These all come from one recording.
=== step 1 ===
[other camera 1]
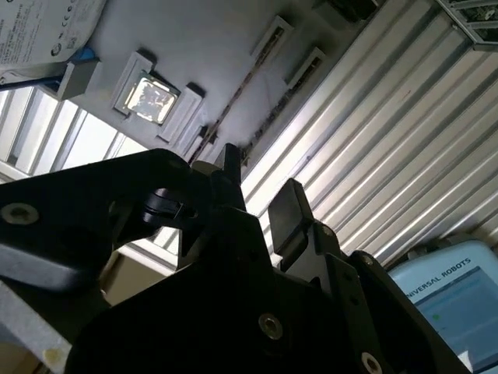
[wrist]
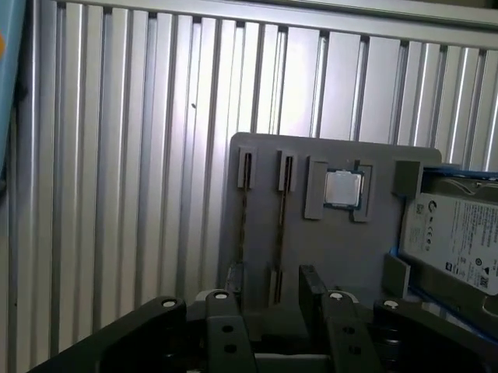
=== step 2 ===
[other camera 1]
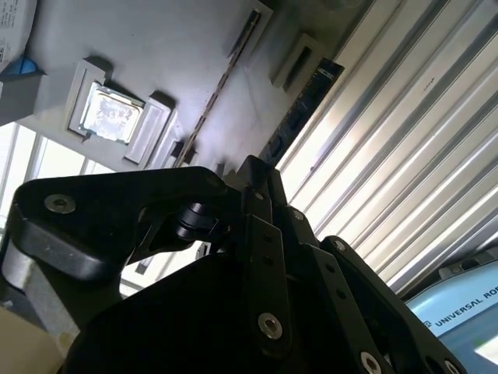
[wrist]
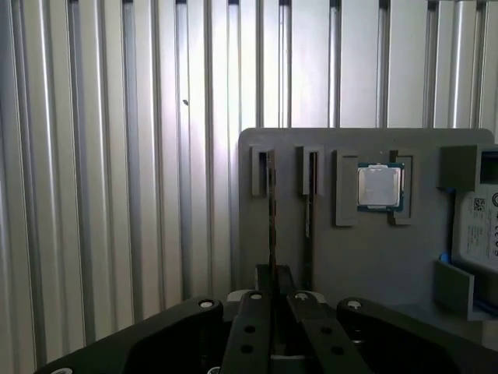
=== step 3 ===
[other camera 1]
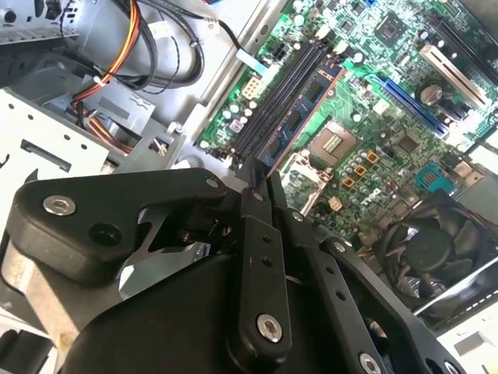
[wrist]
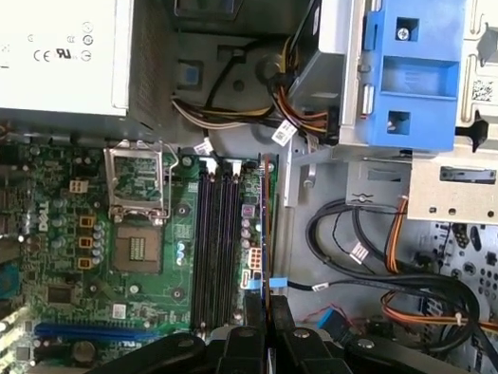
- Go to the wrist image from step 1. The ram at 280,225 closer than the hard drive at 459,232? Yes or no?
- No
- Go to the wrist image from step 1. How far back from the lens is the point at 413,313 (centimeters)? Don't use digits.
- Ten centimetres
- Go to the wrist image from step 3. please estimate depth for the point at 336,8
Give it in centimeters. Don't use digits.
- Nineteen centimetres
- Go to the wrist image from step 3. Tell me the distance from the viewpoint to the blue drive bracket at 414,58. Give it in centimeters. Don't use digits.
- Eighteen centimetres
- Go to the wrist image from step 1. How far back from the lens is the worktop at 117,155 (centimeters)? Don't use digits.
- Twenty-nine centimetres
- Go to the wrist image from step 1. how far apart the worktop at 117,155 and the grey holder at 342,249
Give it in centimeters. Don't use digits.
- Twenty-three centimetres
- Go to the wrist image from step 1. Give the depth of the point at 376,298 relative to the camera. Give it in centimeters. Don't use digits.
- Thirty-one centimetres
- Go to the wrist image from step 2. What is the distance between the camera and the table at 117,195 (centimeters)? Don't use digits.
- Twenty-four centimetres
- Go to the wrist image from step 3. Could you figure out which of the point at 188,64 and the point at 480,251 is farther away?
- The point at 188,64
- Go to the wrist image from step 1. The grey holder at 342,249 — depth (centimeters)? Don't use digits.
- Thirty centimetres
